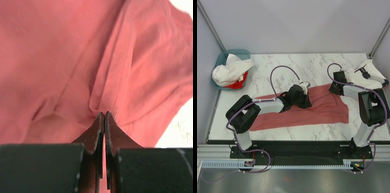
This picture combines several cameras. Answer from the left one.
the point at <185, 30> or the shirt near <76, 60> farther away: The point at <185, 30>
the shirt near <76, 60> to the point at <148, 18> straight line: 121 millimetres
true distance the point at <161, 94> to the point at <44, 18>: 177 millimetres
